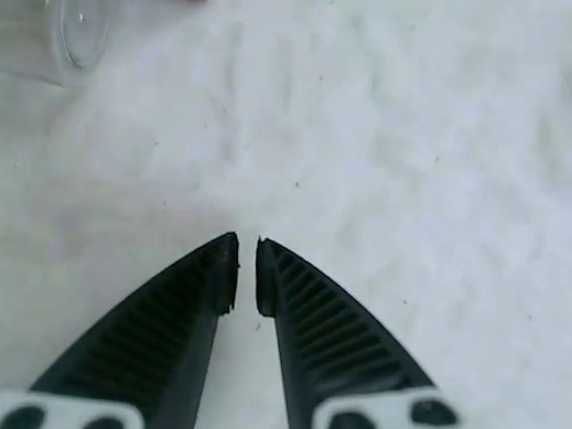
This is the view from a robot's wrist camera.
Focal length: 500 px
**Figure out the depth difference between point x=289, y=293 and the closer point x=82, y=424
Options: 4.5 cm | 2.2 cm**
4.5 cm

**Which has the larger depth value, point x=499, y=334 or point x=288, y=268?
Options: point x=499, y=334 | point x=288, y=268**
point x=499, y=334

**I'd like to know the distance between point x=289, y=293 and point x=101, y=179.
Options: 4.0 cm | 7.6 cm**
7.6 cm

**In this photo, does point x=155, y=200 lie less than 30 cm from the point the shot was taken from?
Options: No | Yes**
Yes

**depth of point x=101, y=179
Options: 15.5 cm | 9.6 cm**
15.5 cm

**Has point x=467, y=234 got more than 7 cm of space between it and the camera?
Options: No | Yes**
Yes

